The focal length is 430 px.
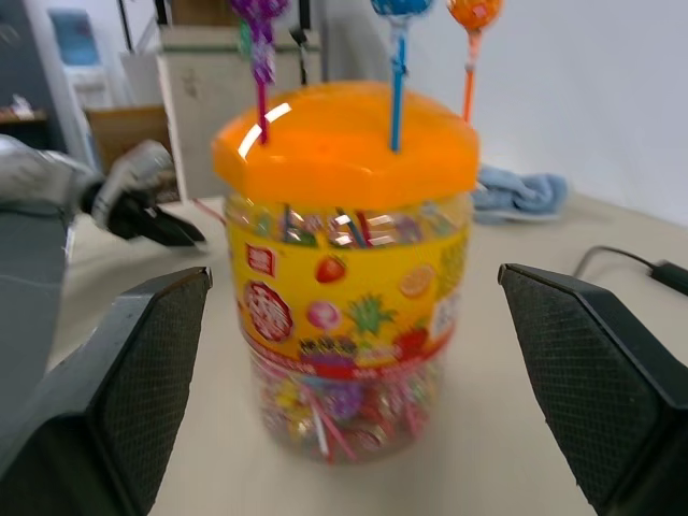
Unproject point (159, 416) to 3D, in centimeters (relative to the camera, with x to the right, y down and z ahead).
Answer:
(-3.1, 2.7, 7.2)

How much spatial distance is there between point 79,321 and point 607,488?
458 mm

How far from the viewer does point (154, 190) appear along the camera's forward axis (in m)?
0.514

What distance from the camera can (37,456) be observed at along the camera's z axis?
51mm

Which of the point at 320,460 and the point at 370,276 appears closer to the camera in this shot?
the point at 370,276

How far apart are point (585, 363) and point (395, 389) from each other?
17.4 cm

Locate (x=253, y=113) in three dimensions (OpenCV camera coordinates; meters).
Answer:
(-0.042, -0.072, 0.212)

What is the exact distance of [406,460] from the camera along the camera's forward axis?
10.43 inches

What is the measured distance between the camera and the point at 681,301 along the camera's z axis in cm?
40.5

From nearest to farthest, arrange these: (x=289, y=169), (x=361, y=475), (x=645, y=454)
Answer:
(x=645, y=454)
(x=289, y=169)
(x=361, y=475)

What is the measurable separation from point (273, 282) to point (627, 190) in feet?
2.162

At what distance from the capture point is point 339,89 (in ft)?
0.728

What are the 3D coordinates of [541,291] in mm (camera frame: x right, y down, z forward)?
(41, 7, 86)

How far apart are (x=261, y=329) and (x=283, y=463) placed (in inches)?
4.13

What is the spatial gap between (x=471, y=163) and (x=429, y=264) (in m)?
0.051

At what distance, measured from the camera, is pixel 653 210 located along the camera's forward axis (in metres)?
0.616

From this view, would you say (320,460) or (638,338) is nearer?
(638,338)

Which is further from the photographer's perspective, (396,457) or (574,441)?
(396,457)

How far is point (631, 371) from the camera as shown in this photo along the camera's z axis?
0.200ft

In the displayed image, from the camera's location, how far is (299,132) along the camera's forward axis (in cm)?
18.1

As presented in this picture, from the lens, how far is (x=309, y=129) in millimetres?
182

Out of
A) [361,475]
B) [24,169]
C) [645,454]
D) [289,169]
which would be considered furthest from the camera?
[24,169]

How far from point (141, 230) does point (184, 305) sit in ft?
1.536
